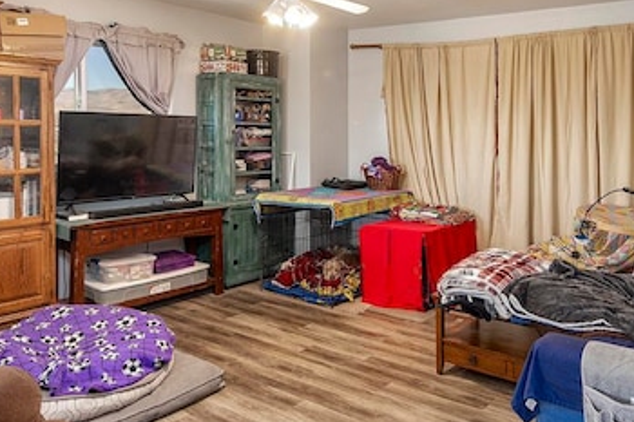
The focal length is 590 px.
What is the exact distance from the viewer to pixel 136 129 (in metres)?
4.70

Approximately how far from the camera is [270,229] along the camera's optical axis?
5599 millimetres

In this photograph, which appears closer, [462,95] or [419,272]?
[419,272]

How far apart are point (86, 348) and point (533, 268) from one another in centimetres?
251

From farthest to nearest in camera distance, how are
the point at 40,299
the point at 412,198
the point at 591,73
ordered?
the point at 412,198
the point at 591,73
the point at 40,299

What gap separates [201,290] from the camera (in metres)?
5.17

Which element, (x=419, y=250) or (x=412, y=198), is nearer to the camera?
(x=419, y=250)

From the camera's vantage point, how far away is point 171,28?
5070 millimetres

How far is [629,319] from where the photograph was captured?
2.69 metres

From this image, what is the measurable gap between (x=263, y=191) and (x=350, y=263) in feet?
3.65

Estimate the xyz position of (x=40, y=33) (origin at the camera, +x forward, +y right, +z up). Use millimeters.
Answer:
(3852, -1724, 1119)

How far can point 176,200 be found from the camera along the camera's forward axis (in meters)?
5.05

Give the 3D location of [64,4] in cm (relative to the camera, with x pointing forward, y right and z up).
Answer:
(436, -179, 148)

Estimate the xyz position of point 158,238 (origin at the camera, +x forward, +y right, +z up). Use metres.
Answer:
(4.61, -1.19, -0.20)

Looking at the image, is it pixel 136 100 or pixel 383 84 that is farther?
pixel 383 84

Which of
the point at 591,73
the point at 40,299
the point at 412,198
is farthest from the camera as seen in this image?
the point at 412,198

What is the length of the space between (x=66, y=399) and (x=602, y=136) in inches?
167

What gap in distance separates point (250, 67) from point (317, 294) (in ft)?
7.08

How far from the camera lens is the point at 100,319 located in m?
3.44

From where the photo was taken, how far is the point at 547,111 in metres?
4.96

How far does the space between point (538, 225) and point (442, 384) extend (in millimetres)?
2431

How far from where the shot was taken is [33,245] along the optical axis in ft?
13.0

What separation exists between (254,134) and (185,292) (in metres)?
1.58
